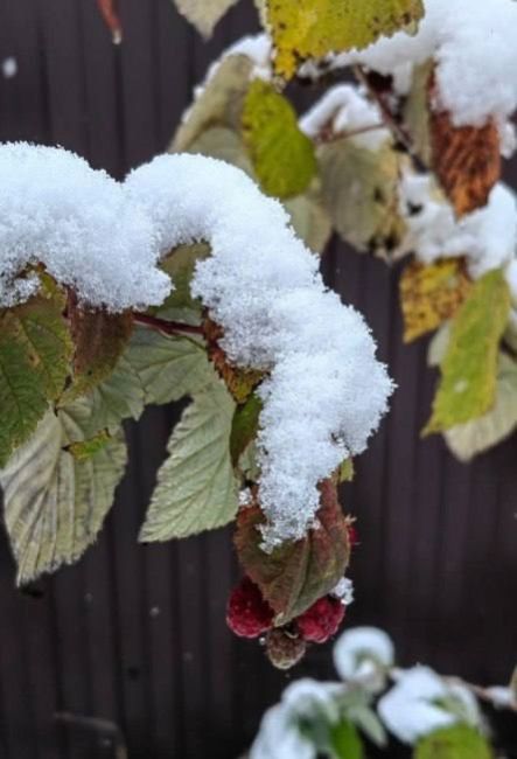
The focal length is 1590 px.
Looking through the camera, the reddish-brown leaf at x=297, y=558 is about 386 millimetres away.
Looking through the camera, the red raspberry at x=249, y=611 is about 432 millimetres away.
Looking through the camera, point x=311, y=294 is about 395 millimetres away.
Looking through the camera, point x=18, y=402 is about 389 millimetres away.
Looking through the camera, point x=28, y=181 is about 385 millimetres away.
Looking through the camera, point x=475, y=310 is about 620 millimetres away.
